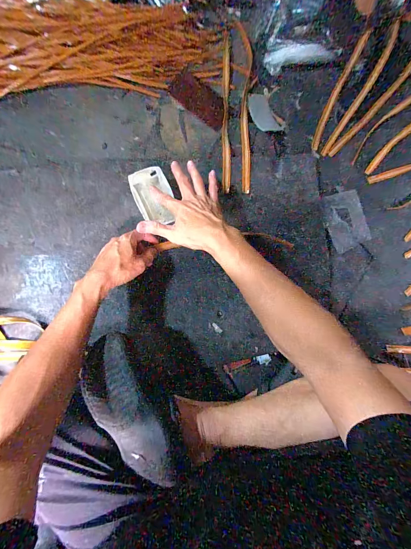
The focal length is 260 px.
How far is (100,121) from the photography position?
1.819 ft

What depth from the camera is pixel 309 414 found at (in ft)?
1.41

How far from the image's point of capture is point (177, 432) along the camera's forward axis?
0.43m

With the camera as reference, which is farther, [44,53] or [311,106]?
[311,106]

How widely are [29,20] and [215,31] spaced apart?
389 millimetres

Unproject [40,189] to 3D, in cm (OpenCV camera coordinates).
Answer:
(-31.3, -16.1, 50.2)

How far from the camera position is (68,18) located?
0.55m

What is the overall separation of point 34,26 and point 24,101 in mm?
153

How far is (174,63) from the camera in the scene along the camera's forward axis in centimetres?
59.3

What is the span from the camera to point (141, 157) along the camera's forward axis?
53.7cm

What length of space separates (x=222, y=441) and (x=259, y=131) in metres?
0.64

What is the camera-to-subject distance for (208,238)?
400 mm

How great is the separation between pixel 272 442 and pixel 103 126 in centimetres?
67.5

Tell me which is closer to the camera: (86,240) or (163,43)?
(86,240)

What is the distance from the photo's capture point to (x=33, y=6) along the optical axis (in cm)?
54.3

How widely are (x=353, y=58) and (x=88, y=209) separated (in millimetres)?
681

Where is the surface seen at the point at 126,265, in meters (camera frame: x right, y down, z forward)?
(-0.128, -0.015, 0.429)

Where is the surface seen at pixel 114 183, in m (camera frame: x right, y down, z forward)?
(-0.176, -0.174, 0.510)

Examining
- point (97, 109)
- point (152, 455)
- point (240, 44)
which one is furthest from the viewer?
point (240, 44)

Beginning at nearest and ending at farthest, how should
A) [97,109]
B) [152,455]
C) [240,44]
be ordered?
[152,455] → [97,109] → [240,44]

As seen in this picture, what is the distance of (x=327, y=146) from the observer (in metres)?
0.63

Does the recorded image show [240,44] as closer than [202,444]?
No

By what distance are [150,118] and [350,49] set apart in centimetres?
48.4
